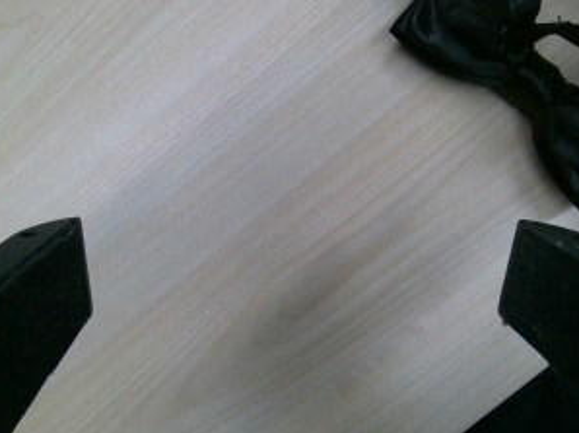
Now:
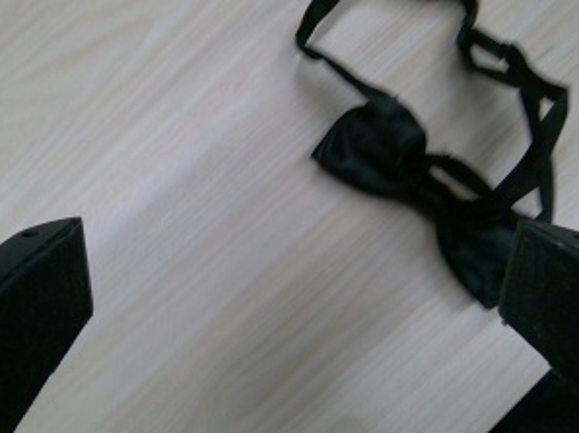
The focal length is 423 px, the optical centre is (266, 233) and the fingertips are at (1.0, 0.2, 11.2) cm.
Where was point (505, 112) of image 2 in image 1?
out of view
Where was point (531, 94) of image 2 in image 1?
out of view
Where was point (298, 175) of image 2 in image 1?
[372, 53]
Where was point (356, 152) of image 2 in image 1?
[444, 26]
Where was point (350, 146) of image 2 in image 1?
[438, 18]
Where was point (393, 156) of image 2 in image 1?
[494, 27]
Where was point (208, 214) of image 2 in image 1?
[266, 95]
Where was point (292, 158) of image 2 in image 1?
[367, 33]
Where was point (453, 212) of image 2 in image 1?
[559, 100]
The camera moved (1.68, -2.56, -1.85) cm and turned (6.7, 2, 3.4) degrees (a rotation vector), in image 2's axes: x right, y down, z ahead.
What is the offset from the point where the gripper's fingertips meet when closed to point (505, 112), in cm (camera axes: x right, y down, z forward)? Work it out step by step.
Same point in image 1: out of view, so can't triangulate
Estimated depth ≈ 18.7 cm
Right of the camera = (x − centre x) × depth / focal length = (505 − 266) × 18.7 / 423 = 10.6 cm
Down from the camera = (y − centre y) × depth / focal length = (112 − 233) × 18.7 / 423 = -5.3 cm
From the fingertips = (right, down, depth) − fingertips = (10.6, -5.3, 18.7) − (1.0, 0.2, 11.2) = (9.6, -5.5, 7.5) cm
Would the fingertips close on that exact spot? no
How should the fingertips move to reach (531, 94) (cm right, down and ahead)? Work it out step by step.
Same point in image 1: out of view, so can't triangulate
Estimated depth ≈ 15.9 cm
Right of the camera ≈ 10.1 cm
Down from the camera ≈ -5.3 cm
From the fingertips = (right, down, depth) − fingertips = (10.1, -5.3, 15.9) − (1.0, 0.2, 11.2) = (9.1, -5.5, 4.7) cm
Would the fingertips close on that exact spot? no
